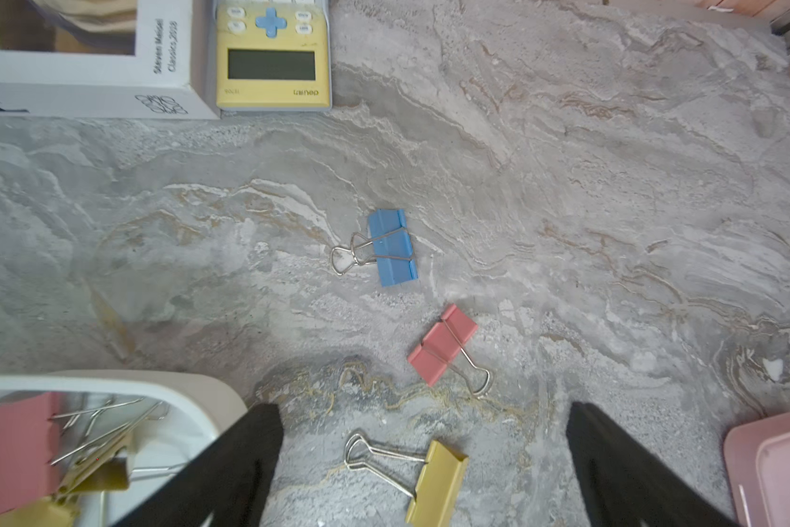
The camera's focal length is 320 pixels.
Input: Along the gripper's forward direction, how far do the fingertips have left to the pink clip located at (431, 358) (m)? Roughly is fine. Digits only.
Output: 0.10
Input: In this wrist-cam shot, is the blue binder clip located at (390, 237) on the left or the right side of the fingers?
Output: left
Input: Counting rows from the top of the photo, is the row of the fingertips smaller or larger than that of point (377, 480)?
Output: smaller
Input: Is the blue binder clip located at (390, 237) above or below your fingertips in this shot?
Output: above
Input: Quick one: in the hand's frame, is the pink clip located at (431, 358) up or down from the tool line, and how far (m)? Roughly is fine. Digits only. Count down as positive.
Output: 0.08
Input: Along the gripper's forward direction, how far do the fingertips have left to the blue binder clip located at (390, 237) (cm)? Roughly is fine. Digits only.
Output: 14
